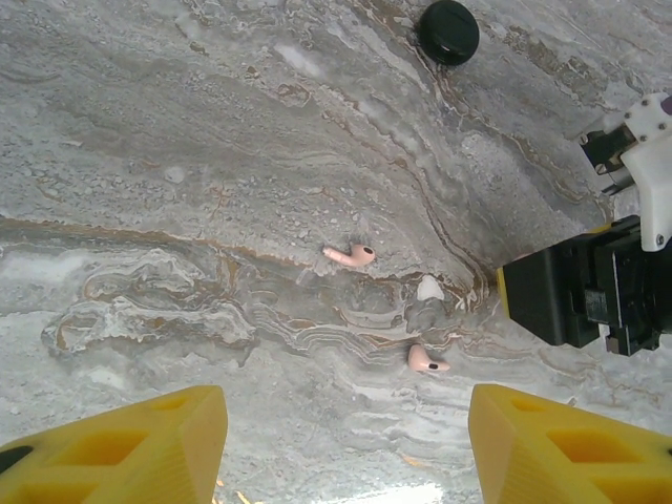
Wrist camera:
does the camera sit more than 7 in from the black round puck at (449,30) yes
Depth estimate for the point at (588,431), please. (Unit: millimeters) It's 69 mm away.
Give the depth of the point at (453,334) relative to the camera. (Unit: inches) Maybe 11.3 in.
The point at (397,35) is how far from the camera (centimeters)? Close to 30.9 cm.
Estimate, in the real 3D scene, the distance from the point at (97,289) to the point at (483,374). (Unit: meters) Approximately 0.252 m.
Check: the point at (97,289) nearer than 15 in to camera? yes
